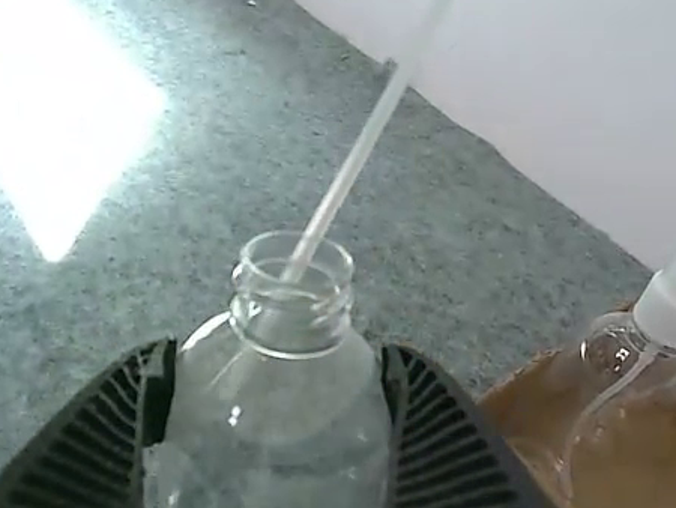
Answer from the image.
1. From where the camera sits, does the surface at (x=250, y=286) lie nearer than the surface at (x=443, y=248)? Answer yes or no.
yes
2. does the camera sit more than 20 centimetres from the surface at (x=292, y=164)
Answer yes or no.
yes
3. Could you check which is nearer to the camera, the surface at (x=81, y=332) or the surface at (x=451, y=190)?
the surface at (x=81, y=332)
4. How far into the scene is the surface at (x=382, y=408), counting from the camera?
about 12.1 centimetres
5. camera to the surface at (x=419, y=149) distance pls
about 44.0 centimetres
6. For the log: distance between the surface at (x=443, y=248) and the surface at (x=250, y=286)?
about 27.2 centimetres
7. Tell me how far it is between the surface at (x=451, y=190) and the surface at (x=382, y=408).
about 31.2 centimetres
